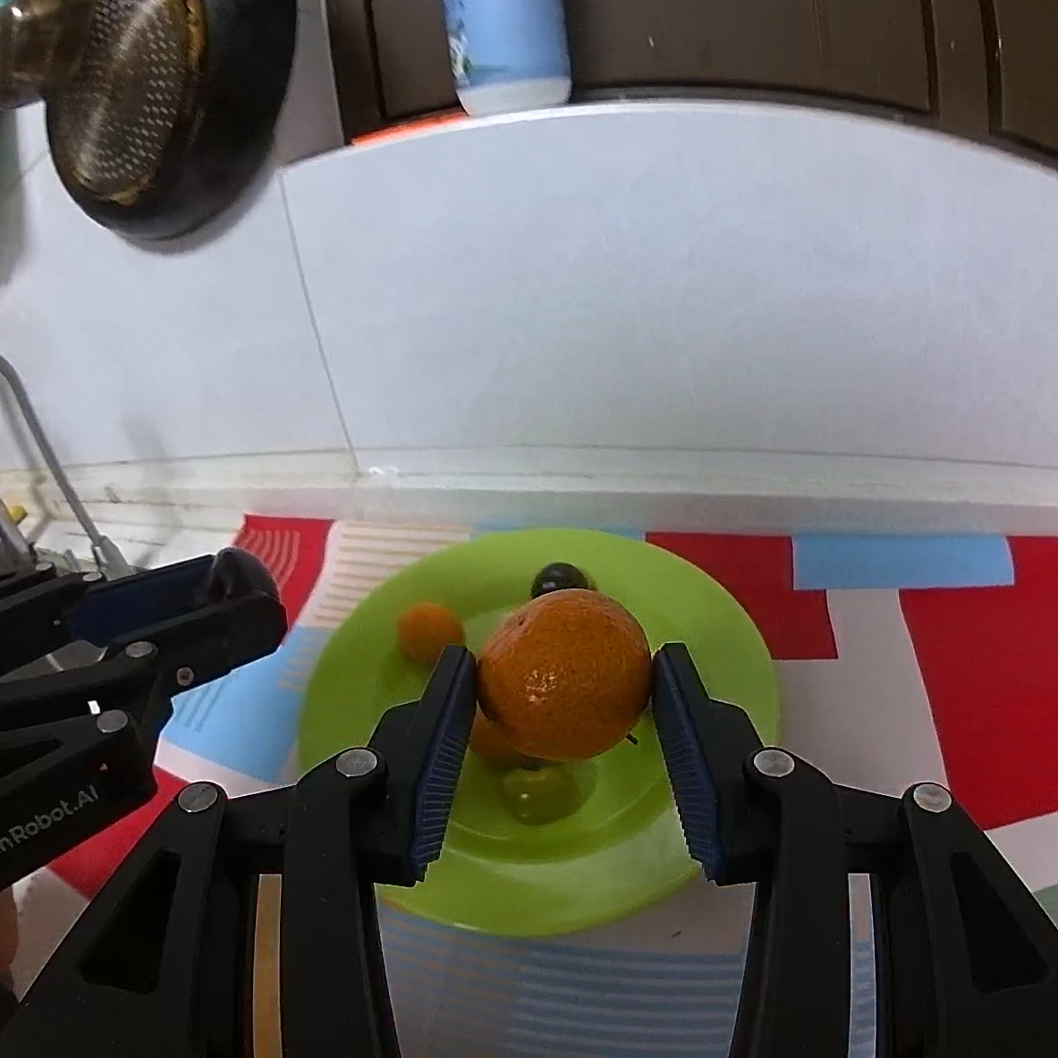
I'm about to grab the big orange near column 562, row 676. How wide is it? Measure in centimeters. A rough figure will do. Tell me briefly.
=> Maybe 4 cm.
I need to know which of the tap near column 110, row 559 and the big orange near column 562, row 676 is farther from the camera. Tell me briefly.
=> The tap lies farther out.
